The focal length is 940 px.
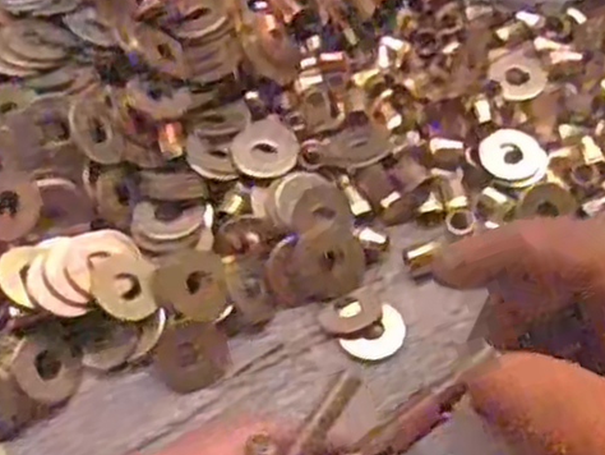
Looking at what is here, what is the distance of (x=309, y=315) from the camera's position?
11.45 inches

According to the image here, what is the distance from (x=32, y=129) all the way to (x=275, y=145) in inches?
2.96

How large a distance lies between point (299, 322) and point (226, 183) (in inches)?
1.98

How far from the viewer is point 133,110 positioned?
302mm

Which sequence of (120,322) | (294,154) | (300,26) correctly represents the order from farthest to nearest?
(300,26), (294,154), (120,322)

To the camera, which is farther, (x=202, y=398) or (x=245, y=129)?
(x=245, y=129)

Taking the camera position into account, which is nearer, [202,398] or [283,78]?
[202,398]

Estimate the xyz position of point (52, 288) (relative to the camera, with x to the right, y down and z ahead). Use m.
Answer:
(-0.071, 0.017, 0.270)

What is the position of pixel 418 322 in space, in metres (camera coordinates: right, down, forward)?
(0.036, 0.030, 0.289)

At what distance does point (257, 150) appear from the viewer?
0.308 meters

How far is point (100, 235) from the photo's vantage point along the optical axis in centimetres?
28.2

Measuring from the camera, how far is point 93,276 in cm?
27.5

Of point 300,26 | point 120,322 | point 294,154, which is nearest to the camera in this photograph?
point 120,322

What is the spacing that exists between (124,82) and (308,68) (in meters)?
0.068

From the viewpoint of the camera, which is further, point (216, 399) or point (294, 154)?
point (294, 154)

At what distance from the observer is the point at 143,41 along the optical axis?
0.312 meters

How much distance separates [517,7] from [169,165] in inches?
5.79

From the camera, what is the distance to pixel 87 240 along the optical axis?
0.917 feet

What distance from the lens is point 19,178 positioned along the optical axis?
286 mm

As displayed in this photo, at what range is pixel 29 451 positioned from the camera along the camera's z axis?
266mm

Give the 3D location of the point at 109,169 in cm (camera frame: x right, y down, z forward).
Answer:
(-5.9, -1.8, 29.0)

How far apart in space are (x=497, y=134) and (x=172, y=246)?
11.5cm

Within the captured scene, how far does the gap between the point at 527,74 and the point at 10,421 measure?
0.677 feet
